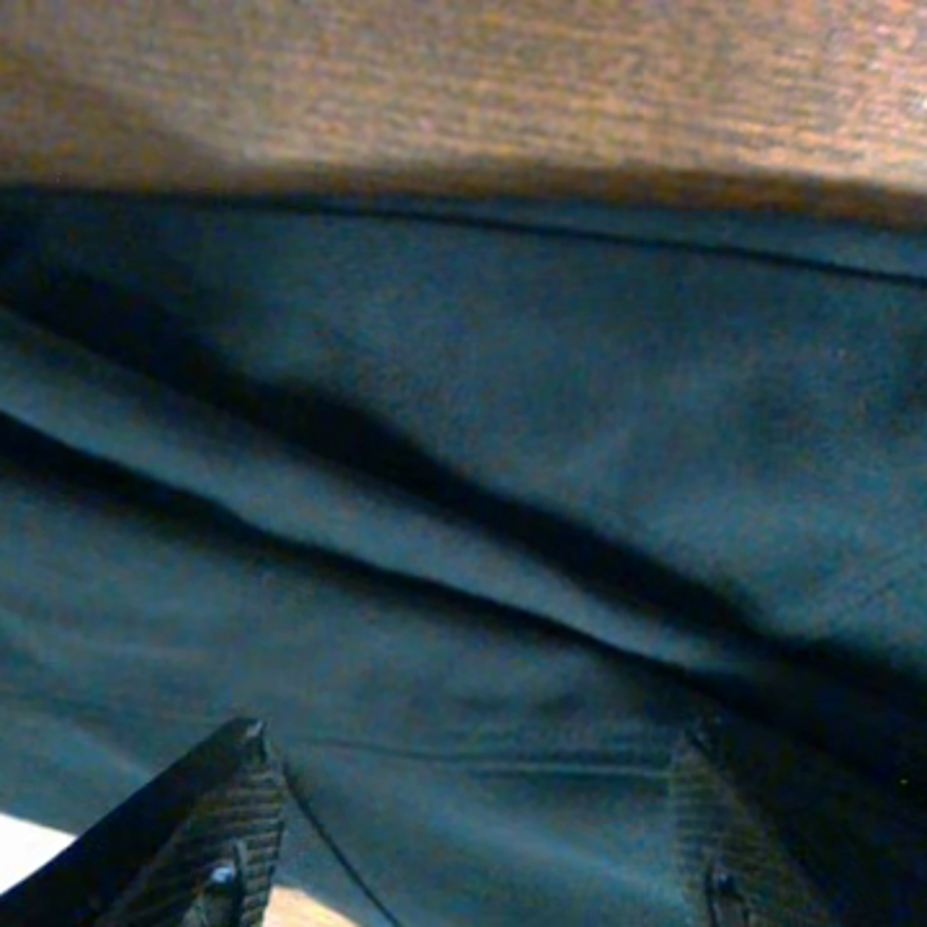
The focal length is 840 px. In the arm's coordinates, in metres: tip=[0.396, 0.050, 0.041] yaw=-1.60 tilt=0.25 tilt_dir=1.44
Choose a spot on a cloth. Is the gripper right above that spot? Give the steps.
Cloth: pixel (459, 485)
Spot straight below the gripper: (540, 574)
Gap right in the image: about -0.014 m
Gap up in the image: about 0.012 m
Image right, in the arm's axes = (cos(yaw), sin(yaw)) = (cos(-1.60), sin(-1.60)) = (-0.029, -1.000)
Image up, in the arm's axes = (-sin(yaw), cos(yaw)) = (1.000, -0.029)
Move = gap right * image right + gap up * image up = -0.014 * (-0.029, -1.000) + 0.012 * (1.000, -0.029) = (0.012, 0.014) m
Goal = tip + move = (0.396, 0.050) + (0.012, 0.014) = (0.408, 0.064) m
Length of the move = sqrt(0.012^2 + 0.014^2) = 0.018 m
Lined up (within 0.02 m)? 0.018 < 0.02, so yes
